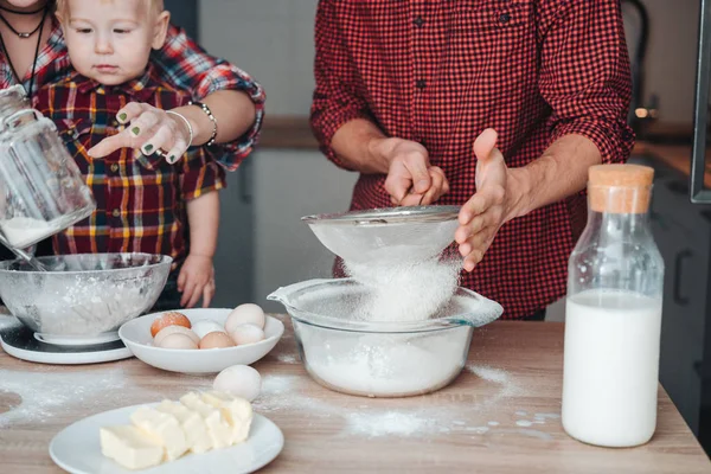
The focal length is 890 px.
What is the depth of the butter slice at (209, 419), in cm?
95.4
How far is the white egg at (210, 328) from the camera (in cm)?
132.6
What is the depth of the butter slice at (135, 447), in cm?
91.4
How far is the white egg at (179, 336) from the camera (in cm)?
125.6
